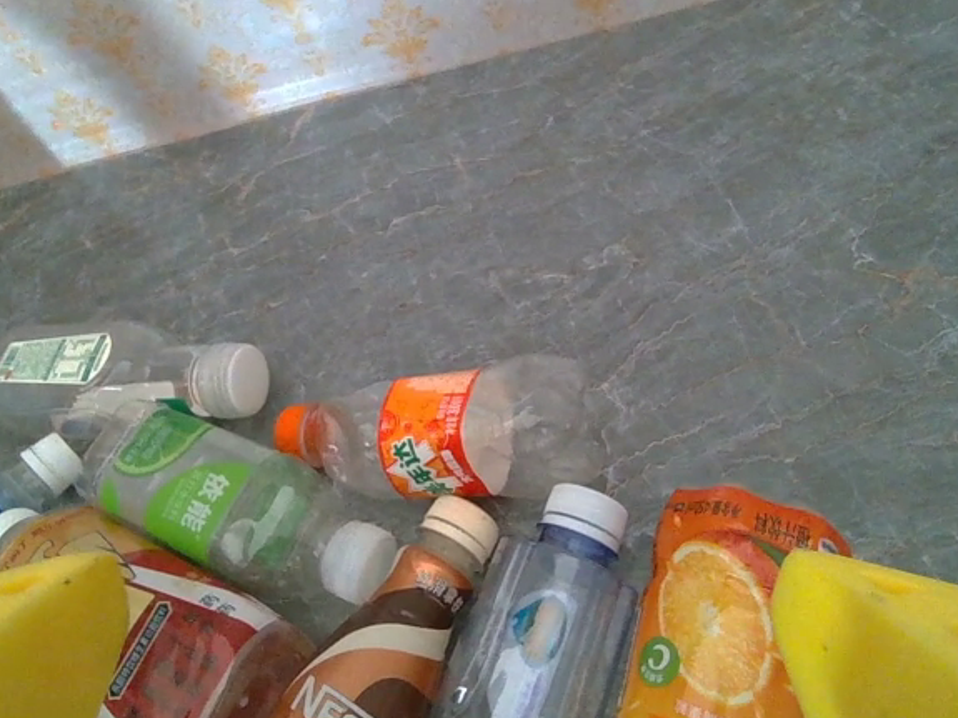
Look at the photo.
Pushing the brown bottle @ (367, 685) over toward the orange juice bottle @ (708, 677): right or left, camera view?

Right.

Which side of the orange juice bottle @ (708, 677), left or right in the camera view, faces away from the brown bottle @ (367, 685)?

Right.

